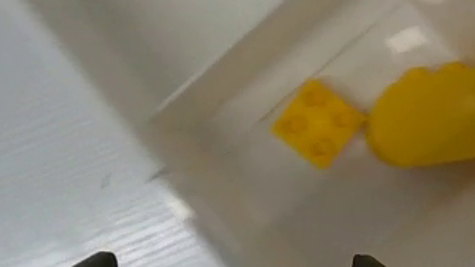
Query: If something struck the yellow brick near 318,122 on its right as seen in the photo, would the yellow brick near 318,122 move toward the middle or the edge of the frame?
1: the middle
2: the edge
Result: 1
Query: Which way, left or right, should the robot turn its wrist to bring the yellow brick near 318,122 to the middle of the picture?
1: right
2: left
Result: 1
